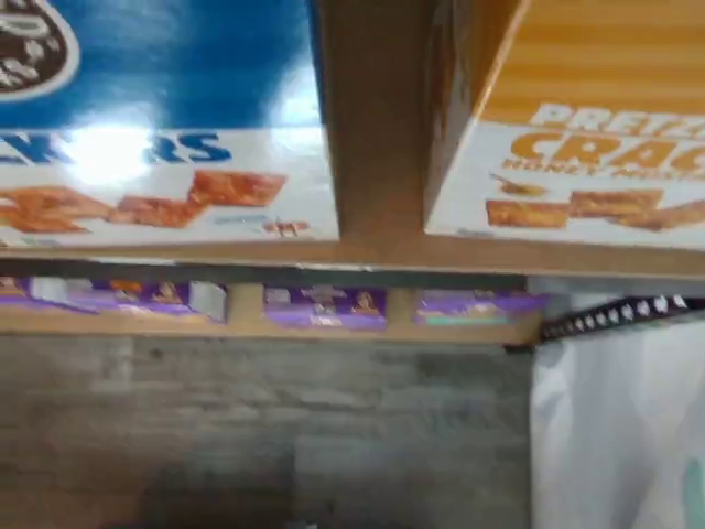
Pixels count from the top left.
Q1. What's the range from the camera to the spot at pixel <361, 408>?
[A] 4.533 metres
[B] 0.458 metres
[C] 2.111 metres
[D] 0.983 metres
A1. D

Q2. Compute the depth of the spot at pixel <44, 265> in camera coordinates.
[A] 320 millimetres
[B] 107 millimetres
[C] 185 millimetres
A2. A

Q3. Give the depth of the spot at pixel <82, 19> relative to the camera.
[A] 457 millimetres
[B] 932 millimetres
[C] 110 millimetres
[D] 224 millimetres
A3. C

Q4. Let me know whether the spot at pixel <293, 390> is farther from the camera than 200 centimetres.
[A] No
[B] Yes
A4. A

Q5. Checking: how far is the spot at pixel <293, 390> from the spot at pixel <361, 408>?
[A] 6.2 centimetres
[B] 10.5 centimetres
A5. B

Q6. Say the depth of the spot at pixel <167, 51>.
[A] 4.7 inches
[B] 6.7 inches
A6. A

